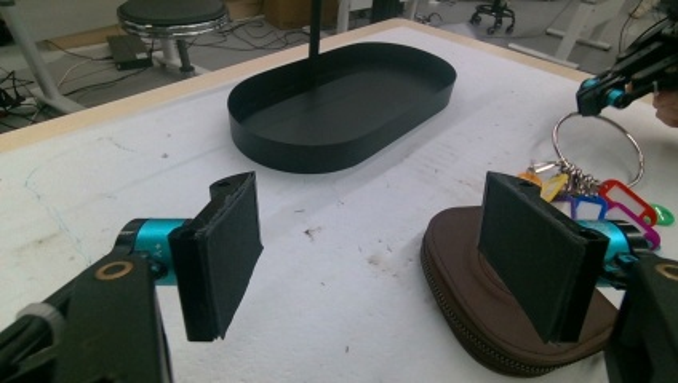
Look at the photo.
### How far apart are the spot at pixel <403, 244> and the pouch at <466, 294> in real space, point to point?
6.6 cm.

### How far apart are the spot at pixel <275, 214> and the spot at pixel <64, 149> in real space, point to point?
20.8 cm.

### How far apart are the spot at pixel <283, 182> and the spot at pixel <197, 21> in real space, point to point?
92.7 cm.

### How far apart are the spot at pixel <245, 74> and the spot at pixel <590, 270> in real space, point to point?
47.3 cm.

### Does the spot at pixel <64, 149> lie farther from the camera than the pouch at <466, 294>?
Yes.

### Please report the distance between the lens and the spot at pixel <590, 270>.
7.0 cm.

